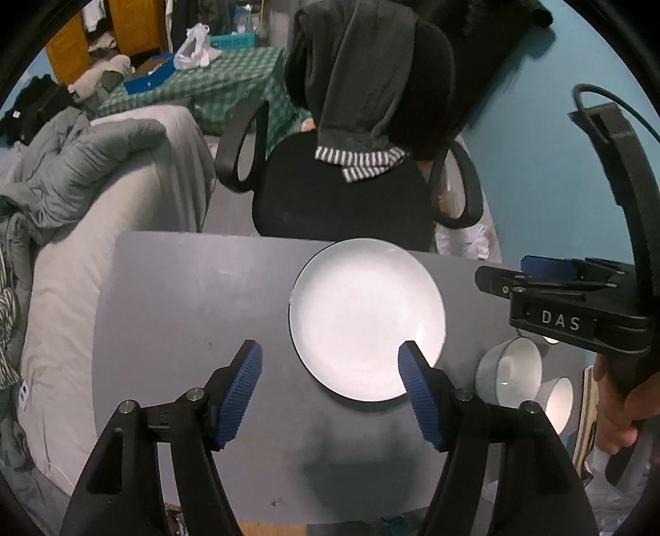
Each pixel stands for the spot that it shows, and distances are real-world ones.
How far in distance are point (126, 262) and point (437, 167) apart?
0.72 m

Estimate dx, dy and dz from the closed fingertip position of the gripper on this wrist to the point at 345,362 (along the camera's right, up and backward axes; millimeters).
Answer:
(18, -55, -130)

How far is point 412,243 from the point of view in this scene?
579 mm

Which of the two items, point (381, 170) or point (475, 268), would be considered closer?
point (475, 268)

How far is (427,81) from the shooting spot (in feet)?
1.49

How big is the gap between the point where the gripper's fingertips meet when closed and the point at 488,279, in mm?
108

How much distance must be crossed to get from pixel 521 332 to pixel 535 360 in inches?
2.64

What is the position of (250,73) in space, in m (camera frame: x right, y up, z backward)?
(-0.366, 0.957, -0.854)

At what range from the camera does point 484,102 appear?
2.130ft

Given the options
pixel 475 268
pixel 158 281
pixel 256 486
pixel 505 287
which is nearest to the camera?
pixel 505 287

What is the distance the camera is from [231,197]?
1045mm

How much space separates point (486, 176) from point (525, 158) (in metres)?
0.20

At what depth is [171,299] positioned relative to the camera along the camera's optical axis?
26.0 cm

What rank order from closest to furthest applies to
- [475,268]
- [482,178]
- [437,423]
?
[437,423], [475,268], [482,178]

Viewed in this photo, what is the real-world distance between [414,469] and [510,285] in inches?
10.54

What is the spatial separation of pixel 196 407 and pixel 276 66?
1366 mm

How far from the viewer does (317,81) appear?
0.49 m

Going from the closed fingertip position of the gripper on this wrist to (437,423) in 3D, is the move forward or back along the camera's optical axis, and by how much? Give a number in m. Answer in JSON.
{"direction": "back", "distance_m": 0.062}

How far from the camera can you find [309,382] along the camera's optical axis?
0.26 meters

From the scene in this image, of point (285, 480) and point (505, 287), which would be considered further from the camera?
point (285, 480)

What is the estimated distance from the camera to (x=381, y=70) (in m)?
0.46

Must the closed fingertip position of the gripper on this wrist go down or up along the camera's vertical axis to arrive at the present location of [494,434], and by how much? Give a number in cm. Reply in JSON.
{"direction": "down", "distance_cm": 1.8}

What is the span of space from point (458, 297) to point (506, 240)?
0.54 m

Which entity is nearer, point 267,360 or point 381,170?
point 267,360

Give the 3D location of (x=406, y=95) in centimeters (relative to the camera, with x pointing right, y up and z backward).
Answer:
(20.1, 47.2, -50.8)

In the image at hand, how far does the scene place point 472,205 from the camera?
1.483 feet

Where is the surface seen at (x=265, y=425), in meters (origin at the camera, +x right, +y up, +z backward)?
(-0.070, -0.161, -0.237)
